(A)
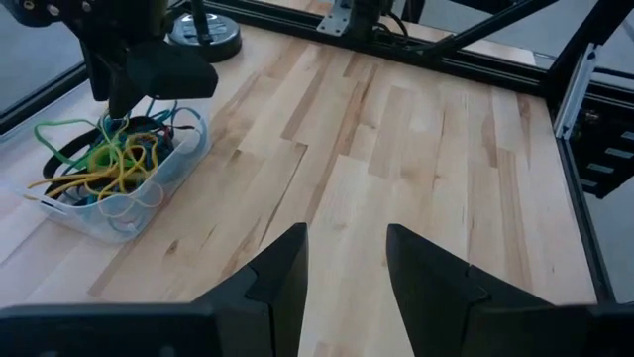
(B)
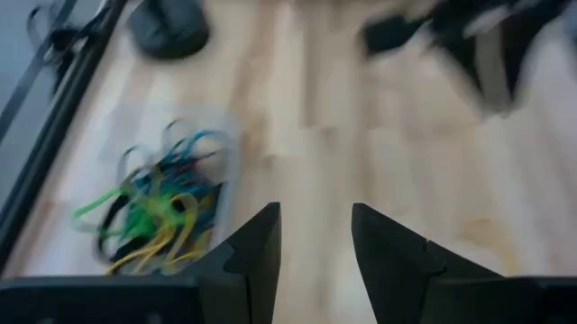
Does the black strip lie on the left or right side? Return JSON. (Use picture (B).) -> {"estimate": "left"}
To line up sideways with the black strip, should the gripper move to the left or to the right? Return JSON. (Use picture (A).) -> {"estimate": "right"}
